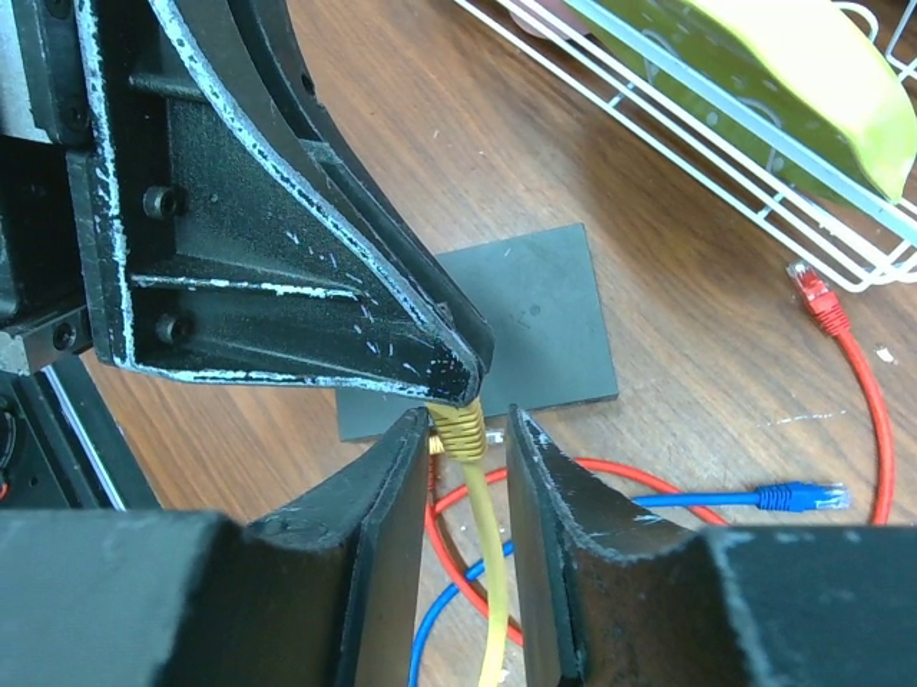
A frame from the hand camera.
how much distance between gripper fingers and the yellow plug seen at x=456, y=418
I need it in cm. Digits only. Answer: 0.3
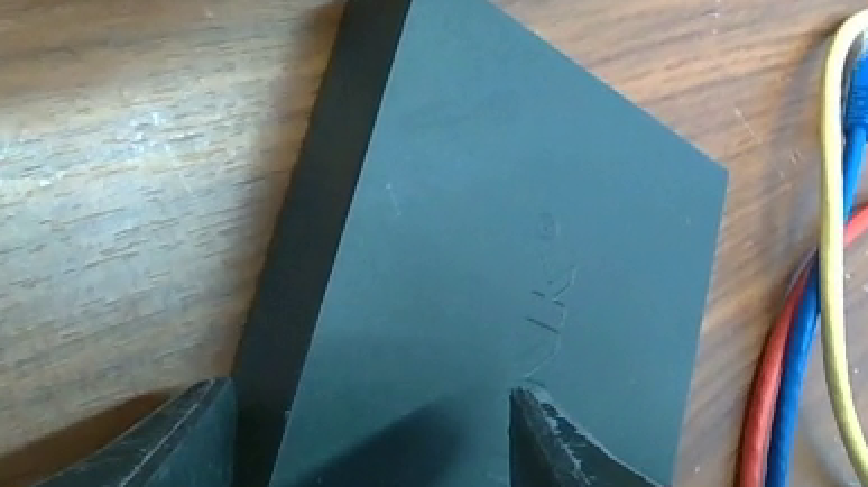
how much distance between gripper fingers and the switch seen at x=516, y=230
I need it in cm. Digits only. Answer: 4.6
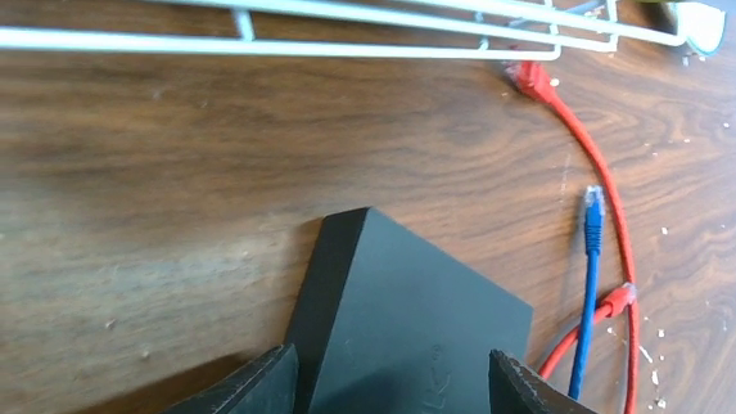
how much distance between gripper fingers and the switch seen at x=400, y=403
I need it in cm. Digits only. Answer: 2.2
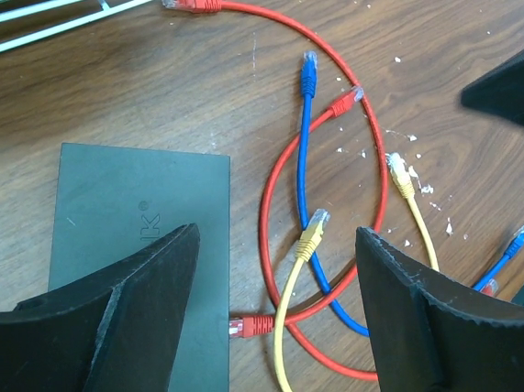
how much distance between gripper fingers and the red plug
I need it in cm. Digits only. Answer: 12.1
